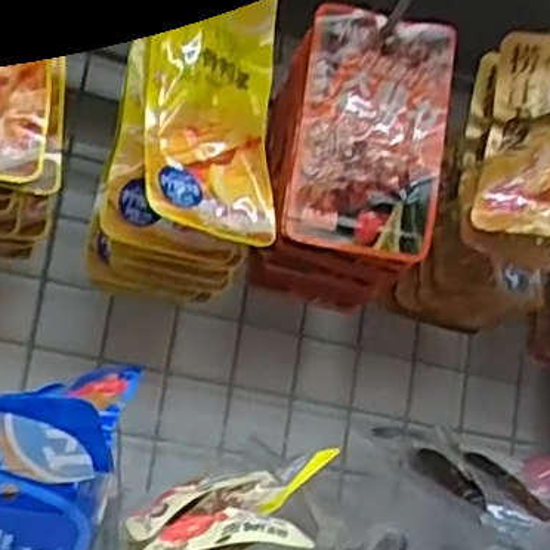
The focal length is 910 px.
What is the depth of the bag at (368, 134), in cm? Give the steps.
Endpoints: (381, 15), (343, 252)
Physical size ~ 14.8 cm
Apparent size = sqrt((381 - 343)**2 + (252 - 15)**2) = 240 px
Distance from the camera = focal length * physical size / apparent size = 910 * 14.8 / 240 = 56.1 cm
